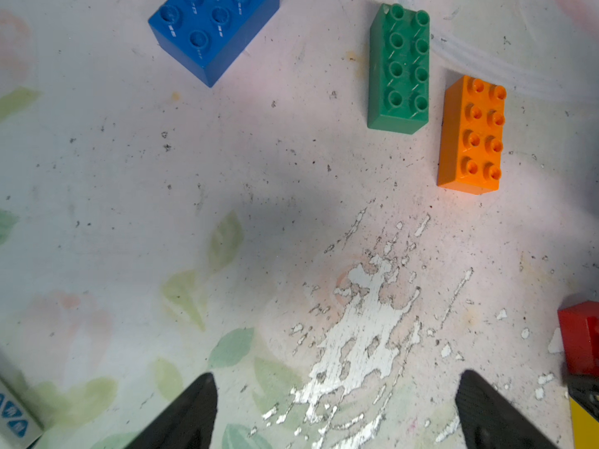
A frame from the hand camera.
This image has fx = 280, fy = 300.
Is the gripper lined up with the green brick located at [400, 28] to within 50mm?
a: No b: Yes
a
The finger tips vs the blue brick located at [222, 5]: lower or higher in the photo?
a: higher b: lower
b
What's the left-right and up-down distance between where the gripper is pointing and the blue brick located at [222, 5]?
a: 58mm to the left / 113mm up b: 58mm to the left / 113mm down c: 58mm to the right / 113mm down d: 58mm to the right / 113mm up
a
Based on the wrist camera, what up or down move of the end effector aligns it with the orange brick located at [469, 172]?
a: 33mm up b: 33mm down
a
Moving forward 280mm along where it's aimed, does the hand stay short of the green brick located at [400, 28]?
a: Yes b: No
b
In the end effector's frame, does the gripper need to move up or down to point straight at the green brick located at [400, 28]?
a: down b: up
b
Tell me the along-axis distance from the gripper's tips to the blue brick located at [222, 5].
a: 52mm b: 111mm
b
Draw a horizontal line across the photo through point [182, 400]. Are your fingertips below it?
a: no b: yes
a
